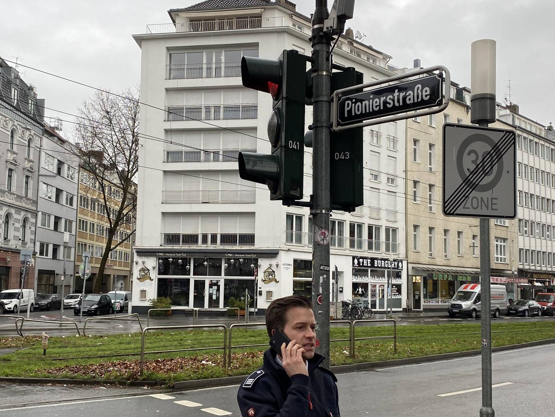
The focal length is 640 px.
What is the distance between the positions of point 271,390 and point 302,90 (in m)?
2.40

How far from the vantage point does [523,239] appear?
70.7 metres

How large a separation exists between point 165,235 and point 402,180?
71.5ft

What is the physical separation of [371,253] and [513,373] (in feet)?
127

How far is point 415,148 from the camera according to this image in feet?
190

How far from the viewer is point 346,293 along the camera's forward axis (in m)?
49.4

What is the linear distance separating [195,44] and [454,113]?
2838cm

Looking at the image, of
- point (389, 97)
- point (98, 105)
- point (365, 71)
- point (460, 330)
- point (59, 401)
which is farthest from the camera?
point (365, 71)

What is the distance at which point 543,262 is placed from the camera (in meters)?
73.9

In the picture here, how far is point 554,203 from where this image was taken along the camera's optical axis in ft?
251

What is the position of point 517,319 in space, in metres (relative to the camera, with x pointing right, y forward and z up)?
(16.19, 43.41, -7.50)

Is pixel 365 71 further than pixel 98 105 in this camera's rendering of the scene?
Yes

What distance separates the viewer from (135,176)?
4827 centimetres

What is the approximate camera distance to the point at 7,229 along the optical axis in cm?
5443

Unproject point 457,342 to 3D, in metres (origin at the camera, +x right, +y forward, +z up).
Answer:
(5.70, 20.27, -4.22)

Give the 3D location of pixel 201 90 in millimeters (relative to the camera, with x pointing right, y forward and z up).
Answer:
(-5529, 46898, 8570)

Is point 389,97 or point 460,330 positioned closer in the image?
point 389,97

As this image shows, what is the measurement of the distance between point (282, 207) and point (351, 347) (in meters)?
29.5

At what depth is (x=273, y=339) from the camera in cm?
271

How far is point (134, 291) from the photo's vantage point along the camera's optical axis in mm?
44903

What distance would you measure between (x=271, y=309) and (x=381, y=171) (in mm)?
51954

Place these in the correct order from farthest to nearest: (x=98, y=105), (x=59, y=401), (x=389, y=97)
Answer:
(x=98, y=105)
(x=59, y=401)
(x=389, y=97)

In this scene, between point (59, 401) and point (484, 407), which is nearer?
point (484, 407)
